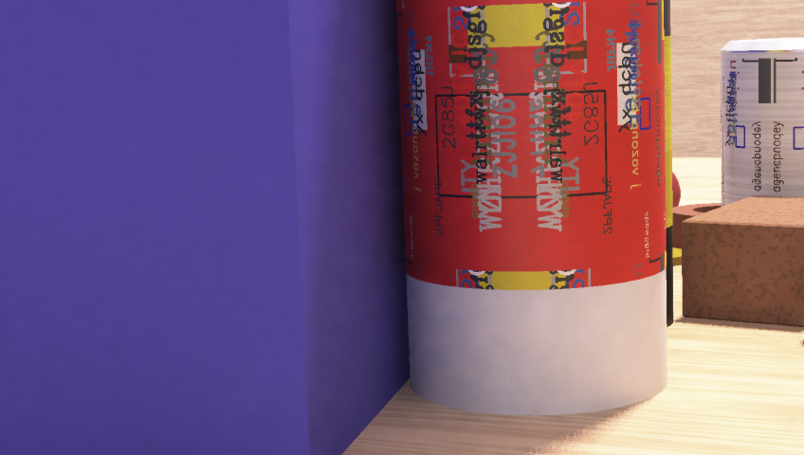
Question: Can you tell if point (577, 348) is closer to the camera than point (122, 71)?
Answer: Nope

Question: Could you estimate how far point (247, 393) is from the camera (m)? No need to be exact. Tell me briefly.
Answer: 0.38 m, roughly.

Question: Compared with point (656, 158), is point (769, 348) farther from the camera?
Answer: Yep

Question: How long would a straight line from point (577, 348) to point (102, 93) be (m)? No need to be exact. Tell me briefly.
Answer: Estimated: 0.17 m.

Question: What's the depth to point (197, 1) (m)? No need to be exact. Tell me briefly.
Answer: The camera is 0.37 m from point (197, 1).

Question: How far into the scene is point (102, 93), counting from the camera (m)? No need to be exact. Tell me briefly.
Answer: Somewhere near 0.38 m.

